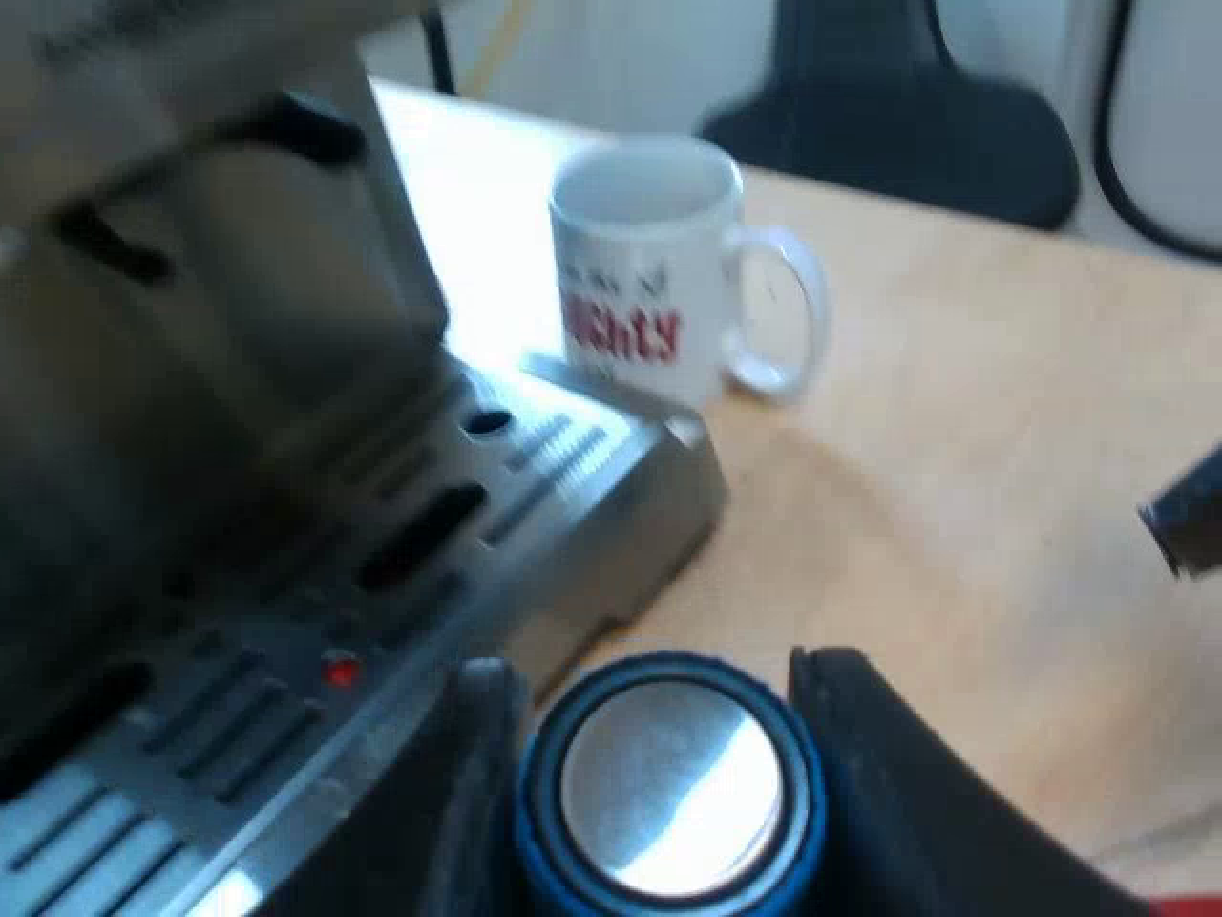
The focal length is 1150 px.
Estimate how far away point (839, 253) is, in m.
0.596
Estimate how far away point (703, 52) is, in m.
1.405
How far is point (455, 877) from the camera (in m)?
0.079
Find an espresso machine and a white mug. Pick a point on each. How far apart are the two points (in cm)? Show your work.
Espresso machine: at (277, 511), depth ≈ 39.1 cm
White mug: at (652, 237), depth ≈ 44.3 cm
Difference across the image ≈ 16.4 cm
Depth difference = 44.3 - 39.1 = 5.2 cm
Distance = √(difference across the image² + depth difference²) = √(16.4² + 5.2²) = 17.2 cm
